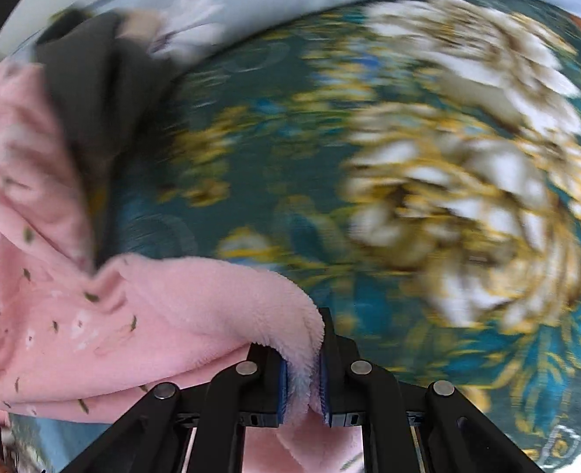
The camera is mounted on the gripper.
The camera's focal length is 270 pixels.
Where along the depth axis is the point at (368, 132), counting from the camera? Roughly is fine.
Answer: about 24 centimetres
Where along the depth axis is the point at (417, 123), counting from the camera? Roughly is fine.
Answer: about 23 centimetres
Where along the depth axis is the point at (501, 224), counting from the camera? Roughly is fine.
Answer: about 19 centimetres
